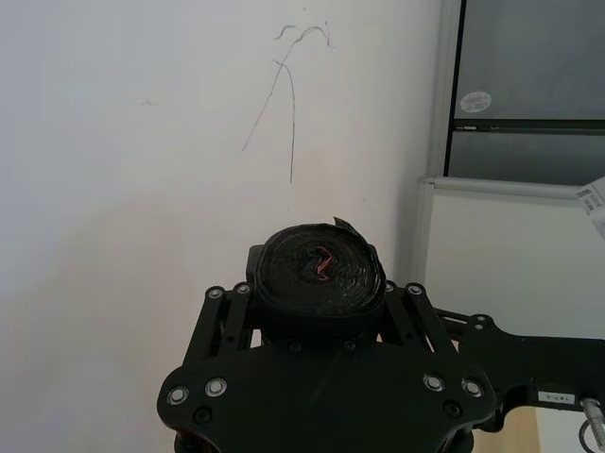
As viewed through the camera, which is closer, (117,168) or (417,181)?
(117,168)

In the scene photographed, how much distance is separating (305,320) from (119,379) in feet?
0.559

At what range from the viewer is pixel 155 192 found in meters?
0.250

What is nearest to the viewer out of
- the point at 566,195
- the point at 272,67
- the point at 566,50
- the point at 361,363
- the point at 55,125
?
the point at 361,363

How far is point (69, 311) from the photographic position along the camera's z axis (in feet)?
0.660

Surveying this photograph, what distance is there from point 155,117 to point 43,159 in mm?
77

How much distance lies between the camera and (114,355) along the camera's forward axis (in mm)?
230

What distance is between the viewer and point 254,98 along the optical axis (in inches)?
13.24

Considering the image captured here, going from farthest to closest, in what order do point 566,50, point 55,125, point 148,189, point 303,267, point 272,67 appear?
point 566,50 → point 272,67 → point 148,189 → point 55,125 → point 303,267

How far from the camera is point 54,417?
0.200 metres

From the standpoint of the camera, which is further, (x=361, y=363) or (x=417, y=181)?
(x=417, y=181)

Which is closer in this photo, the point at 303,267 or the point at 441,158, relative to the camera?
the point at 303,267

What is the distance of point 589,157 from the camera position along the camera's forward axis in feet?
3.373

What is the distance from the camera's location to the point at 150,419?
0.266 m

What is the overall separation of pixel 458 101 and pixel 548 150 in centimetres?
30.6

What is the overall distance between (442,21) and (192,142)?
1099 mm

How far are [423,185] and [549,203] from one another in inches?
10.99

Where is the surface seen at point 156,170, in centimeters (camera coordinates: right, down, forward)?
(-9.7, -3.9, 24.8)

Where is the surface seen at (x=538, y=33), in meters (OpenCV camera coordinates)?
(0.664, -0.547, 1.033)

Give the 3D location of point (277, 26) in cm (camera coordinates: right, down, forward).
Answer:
(-2.3, -19.1, 35.1)

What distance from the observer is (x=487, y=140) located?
1.162 m

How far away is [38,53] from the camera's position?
17.6 centimetres

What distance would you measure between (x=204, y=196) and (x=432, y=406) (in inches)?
9.35
